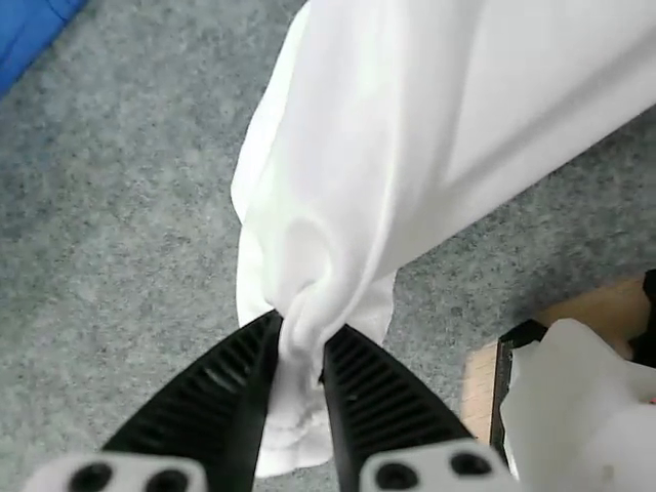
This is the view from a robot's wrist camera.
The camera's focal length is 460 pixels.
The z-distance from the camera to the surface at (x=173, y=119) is 0.167 m.
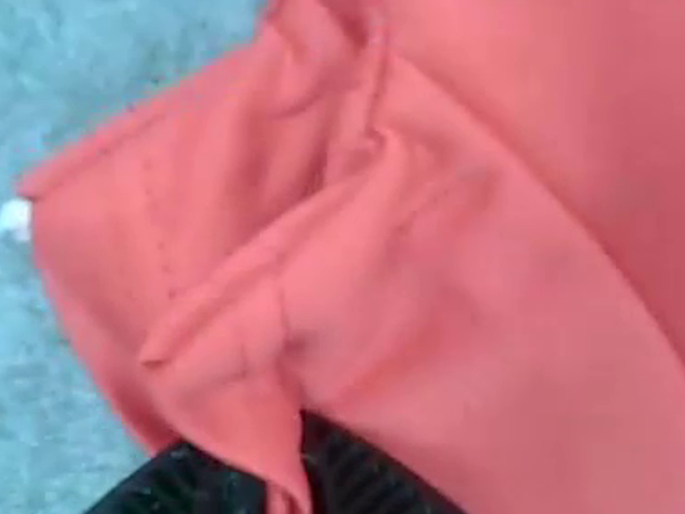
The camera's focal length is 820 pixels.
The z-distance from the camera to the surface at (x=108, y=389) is 0.110 m.
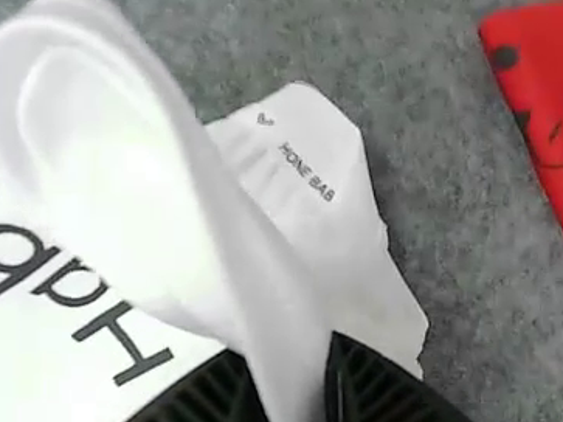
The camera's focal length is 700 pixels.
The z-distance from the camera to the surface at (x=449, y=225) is 0.254 m.
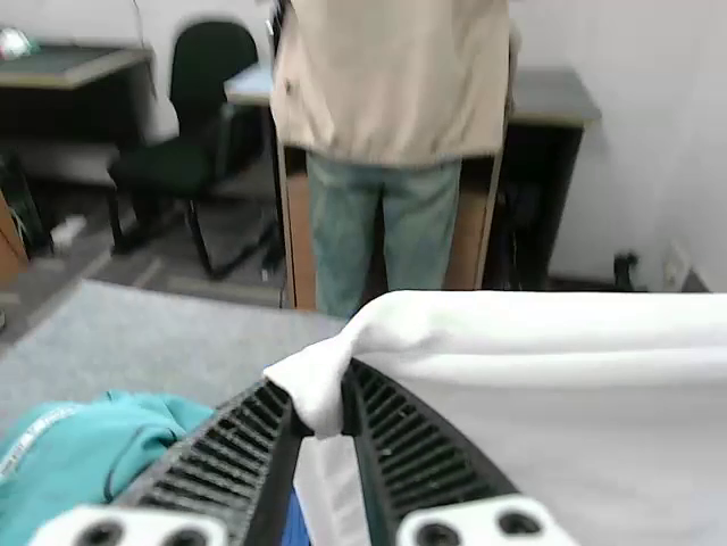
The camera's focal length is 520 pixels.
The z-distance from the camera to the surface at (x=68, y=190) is 2.467 m.
